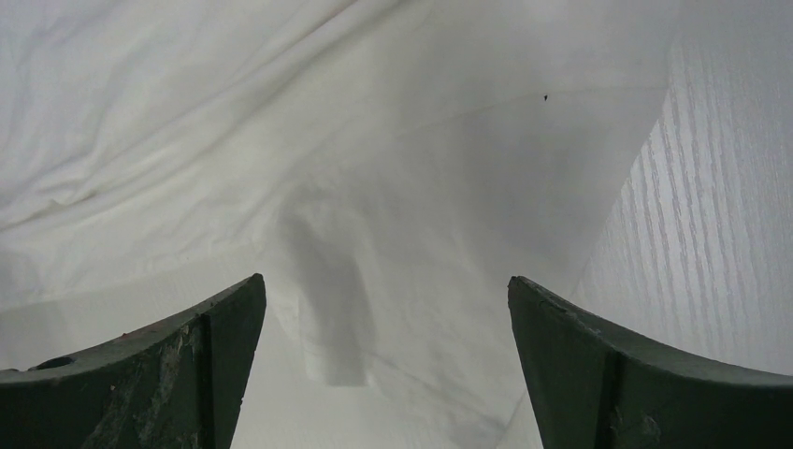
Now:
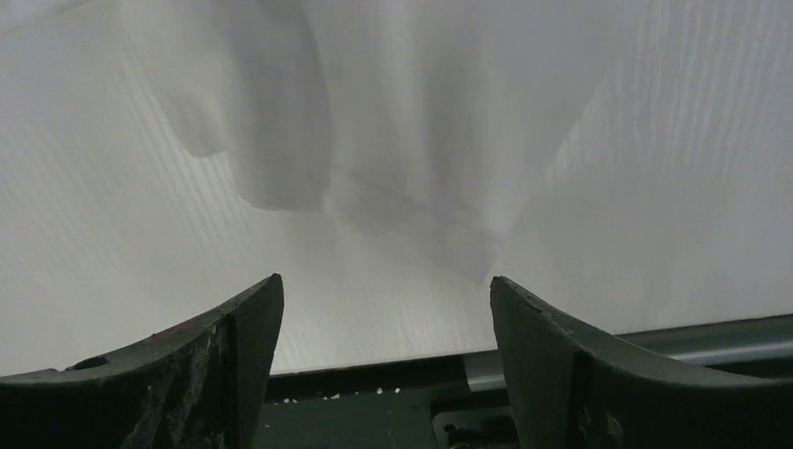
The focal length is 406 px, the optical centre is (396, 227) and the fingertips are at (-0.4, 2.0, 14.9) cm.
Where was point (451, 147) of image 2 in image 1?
[453, 349]
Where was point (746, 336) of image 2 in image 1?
out of view
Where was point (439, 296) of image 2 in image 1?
out of view
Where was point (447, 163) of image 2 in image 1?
[452, 360]
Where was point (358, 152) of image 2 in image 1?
[389, 347]
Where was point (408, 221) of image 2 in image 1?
[426, 400]
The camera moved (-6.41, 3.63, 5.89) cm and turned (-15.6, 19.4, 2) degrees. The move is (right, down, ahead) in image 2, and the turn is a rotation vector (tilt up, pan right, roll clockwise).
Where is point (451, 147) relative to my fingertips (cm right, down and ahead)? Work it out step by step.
Match in image 1: (453, 349)
Lens distortion: small
Without the rotation = (453, 349) rotated by (15.6, -19.4, -2) degrees = (316, 235)
Parallax in x = 316 - 451 = -135 px
Pixels from centre = 316 - 396 = -80 px
Depth = (focal length × move right - pixels from centre × move ahead) / parallax = (406 × (-6.41) - (-80) × 5.89) / (-135) = (-2602.46 - (-471.2)) / (-135) = -2131.26 / (-135) = 15.8 cm
Right of the camera = (x - centre x) × depth / focal length = (451 - 396) × 15.8 / 406 = 2.1 cm
Down from the camera = (y - centre y) × depth / focal length = (147 - 227) × 15.8 / 406 = -3.1 cm
From the fingertips = (right, down, depth) - fingertips = (2.1, -3.1, 15.8) - (-0.4, 2.0, 14.9) = (2.5, -5.1, 0.9) cm
If I closed now, would that point be between the fingertips? no
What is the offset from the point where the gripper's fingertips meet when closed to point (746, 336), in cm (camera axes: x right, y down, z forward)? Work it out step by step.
Match in image 1: out of view, so can't triangulate
Depth ≈ 19.8 cm
Right of the camera ≈ 17.3 cm
Down from the camera ≈ 5.4 cm
From the fingertips = (right, down, depth) - fingertips = (17.3, 5.4, 19.8) - (-0.4, 2.0, 14.9) = (17.7, 3.4, 4.9) cm
If I closed now, would that point be between the fingertips? no
